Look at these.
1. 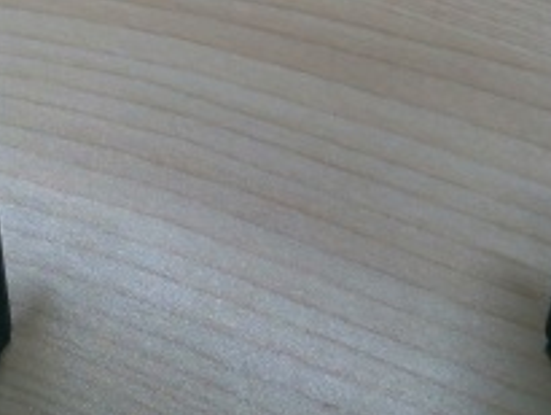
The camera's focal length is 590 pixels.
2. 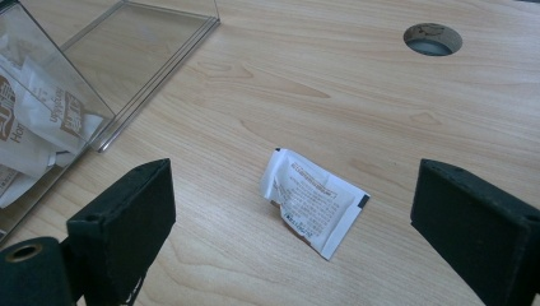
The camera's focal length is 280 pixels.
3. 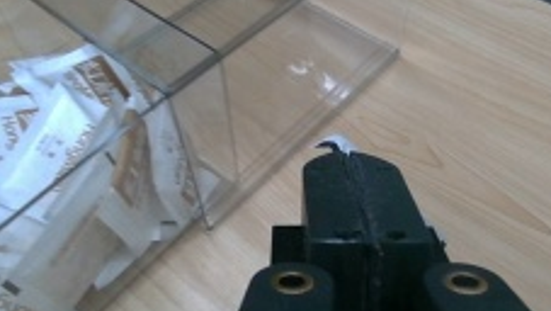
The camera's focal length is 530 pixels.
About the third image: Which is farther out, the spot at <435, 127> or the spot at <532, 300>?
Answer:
spot at <435, 127>
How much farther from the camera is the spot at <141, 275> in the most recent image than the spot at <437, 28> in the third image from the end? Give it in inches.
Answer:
5.8
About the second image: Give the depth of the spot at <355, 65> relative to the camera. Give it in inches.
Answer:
9.6
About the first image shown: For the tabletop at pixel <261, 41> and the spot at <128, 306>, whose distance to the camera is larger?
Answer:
tabletop at pixel <261, 41>
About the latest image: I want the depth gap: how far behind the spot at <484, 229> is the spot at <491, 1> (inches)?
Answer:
4.6
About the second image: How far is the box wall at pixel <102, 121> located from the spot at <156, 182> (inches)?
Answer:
7.1
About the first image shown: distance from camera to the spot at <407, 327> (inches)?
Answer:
4.1
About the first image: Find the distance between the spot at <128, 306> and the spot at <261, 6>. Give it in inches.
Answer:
2.9
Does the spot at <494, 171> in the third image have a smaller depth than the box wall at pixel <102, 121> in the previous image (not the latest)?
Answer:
Nope.
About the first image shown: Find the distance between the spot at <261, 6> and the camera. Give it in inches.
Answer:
5.1
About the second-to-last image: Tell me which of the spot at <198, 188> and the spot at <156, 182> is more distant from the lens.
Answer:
spot at <198, 188>
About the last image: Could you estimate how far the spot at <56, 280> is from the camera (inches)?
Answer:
9.0
